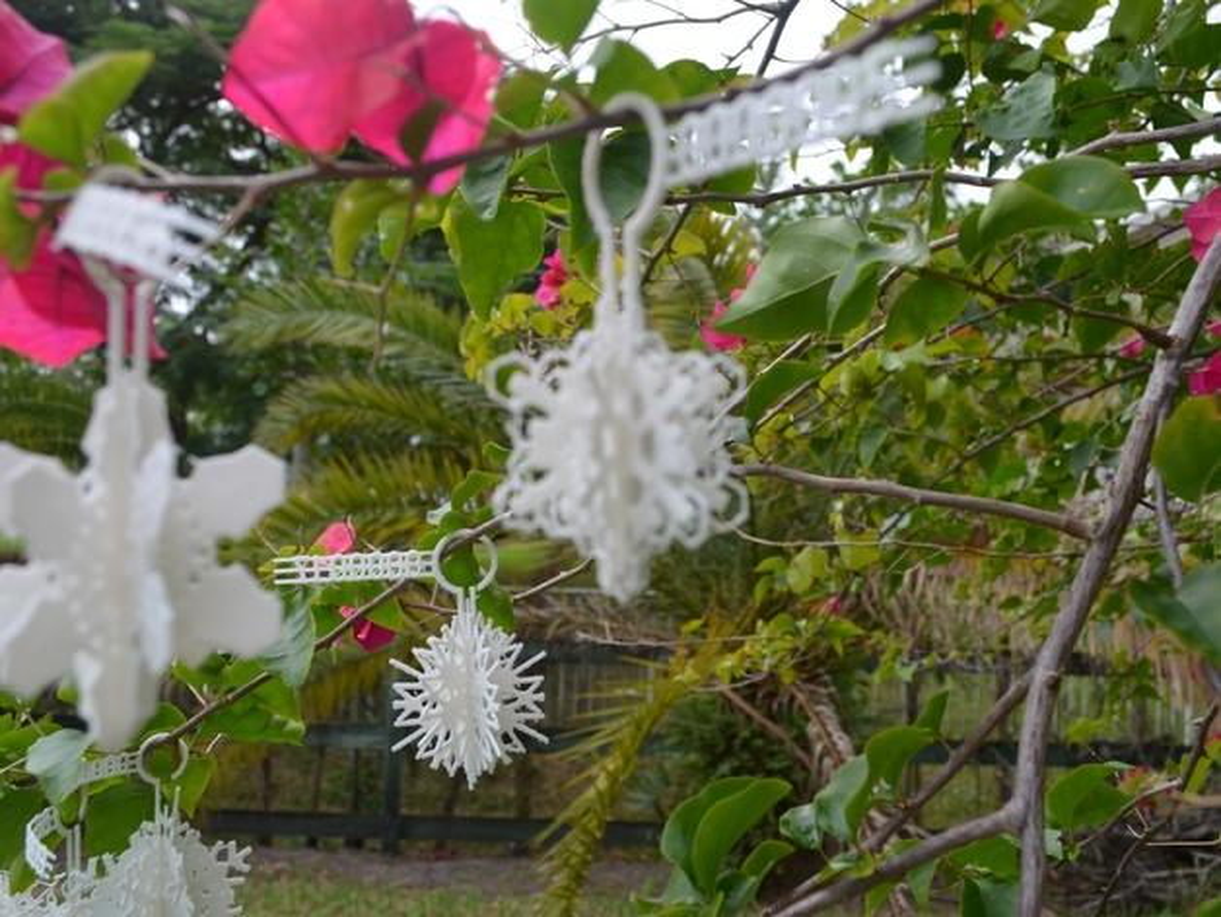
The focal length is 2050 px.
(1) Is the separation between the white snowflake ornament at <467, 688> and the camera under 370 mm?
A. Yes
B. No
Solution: B
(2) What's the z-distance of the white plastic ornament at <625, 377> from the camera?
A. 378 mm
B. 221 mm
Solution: A
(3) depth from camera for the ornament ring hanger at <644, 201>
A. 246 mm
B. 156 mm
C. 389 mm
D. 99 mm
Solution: C
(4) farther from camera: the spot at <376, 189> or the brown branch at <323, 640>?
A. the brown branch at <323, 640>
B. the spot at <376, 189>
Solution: A
